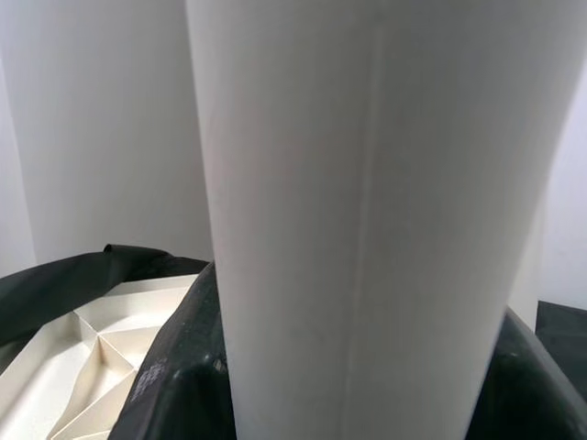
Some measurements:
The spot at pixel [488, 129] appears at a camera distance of 5 cm.
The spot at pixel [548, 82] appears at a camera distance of 5 cm.
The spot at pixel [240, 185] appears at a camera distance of 5 cm.
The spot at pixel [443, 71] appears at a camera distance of 4 cm.
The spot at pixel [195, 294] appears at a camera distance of 7 cm.
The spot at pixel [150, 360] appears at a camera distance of 6 cm.
